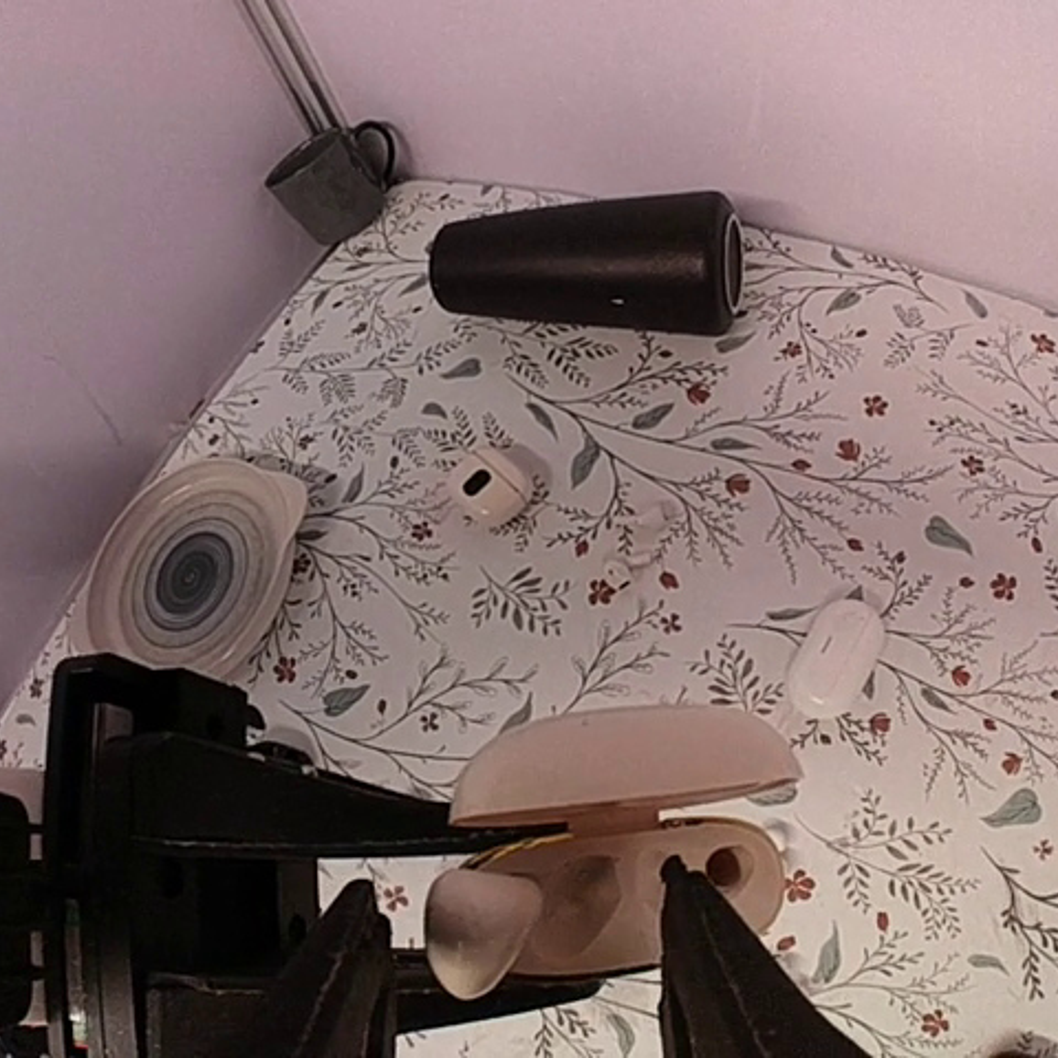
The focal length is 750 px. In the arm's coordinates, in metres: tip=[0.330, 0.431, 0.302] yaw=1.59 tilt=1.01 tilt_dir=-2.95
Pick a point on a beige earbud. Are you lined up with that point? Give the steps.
Beige earbud: at (479, 913)
Spot straight below the gripper: (523, 908)
Offset right in the image ~ -0.004 m
Offset up in the image ~ -0.001 m
Image right, in the arm's axes = (cos(yaw), sin(yaw)) = (cos(1.59), sin(1.59)) = (-0.019, 1.000)
Image up, in the arm's axes = (-sin(yaw), cos(yaw)) = (-1.000, -0.019)
Move = offset right * image right + offset up * image up = -0.004 * (-0.019, 1.000) + (-0.001) * (-1.000, -0.019) = (0.001, -0.004) m
Target = tip + move = (0.330, 0.431) + (0.001, -0.004) = (0.331, 0.427) m
Distance to move = sqrt(0.001**2 + (-0.004)**2) = 0.004 m
Lined up (within 0.02 m)? 0.004 < 0.02, so yes
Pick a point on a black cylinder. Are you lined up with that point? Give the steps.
Black cylinder: at (622, 263)
Spot straight below the gripper: (523, 908)
Offset right in the image ~ 0.016 m
Offset up in the image ~ 0.372 m
Image right, in the arm's axes = (cos(yaw), sin(yaw)) = (cos(1.59), sin(1.59)) = (-0.019, 1.000)
Image up, in the arm's axes = (-sin(yaw), cos(yaw)) = (-1.000, -0.019)
Move = offset right * image right + offset up * image up = 0.016 * (-0.019, 1.000) + 0.372 * (-1.000, -0.019) = (-0.372, 0.009) m
Target = tip + move = (0.330, 0.431) + (-0.372, 0.009) = (-0.042, 0.440) m
Distance to move = sqrt((-0.372)**2 + 0.009**2) = 0.372 m
Lined up (within 0.02 m)? 0.372 >= 0.02, so no
